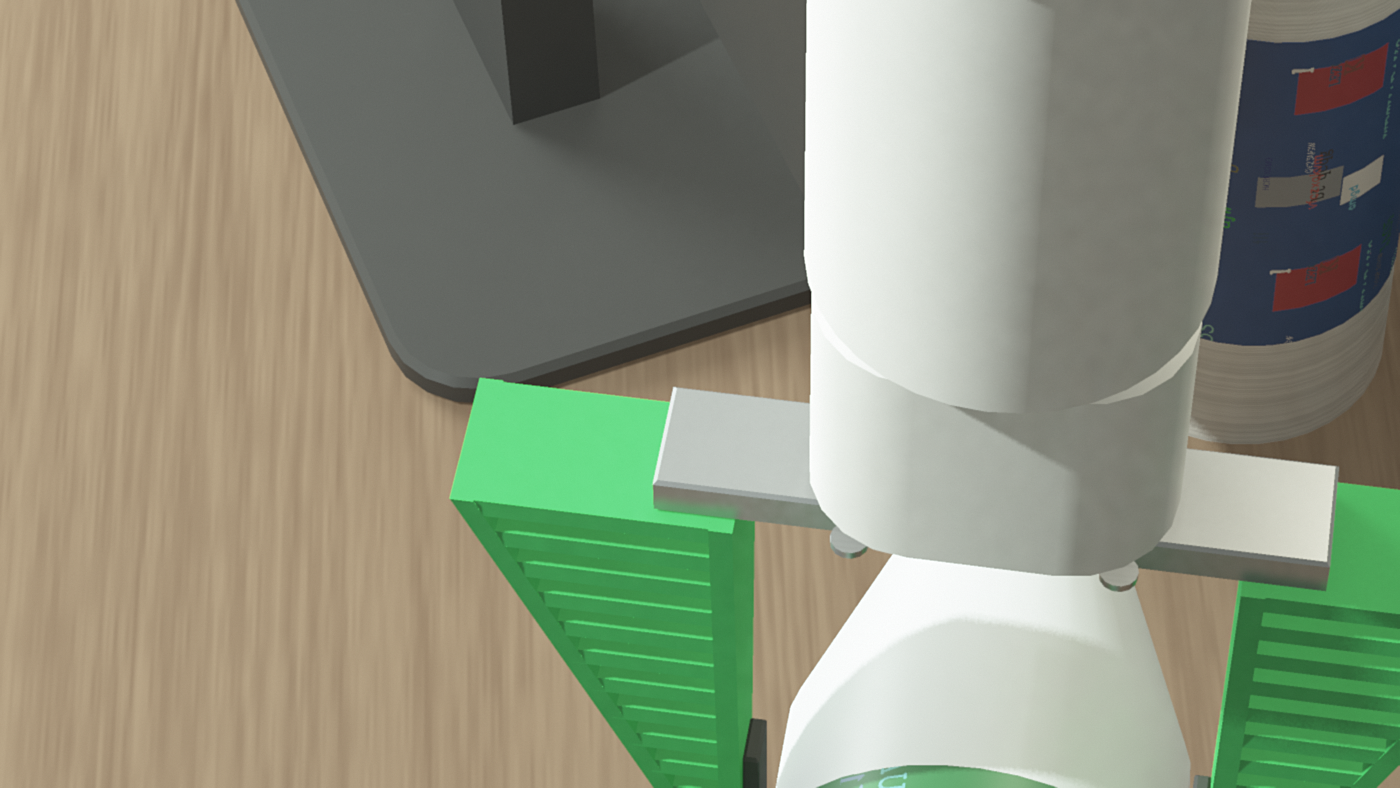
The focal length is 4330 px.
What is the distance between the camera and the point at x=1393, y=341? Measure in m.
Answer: 1.125 m
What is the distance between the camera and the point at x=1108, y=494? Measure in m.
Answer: 0.526 m
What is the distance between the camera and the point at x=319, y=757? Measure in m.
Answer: 1.055 m
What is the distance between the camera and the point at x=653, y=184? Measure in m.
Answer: 1.153 m
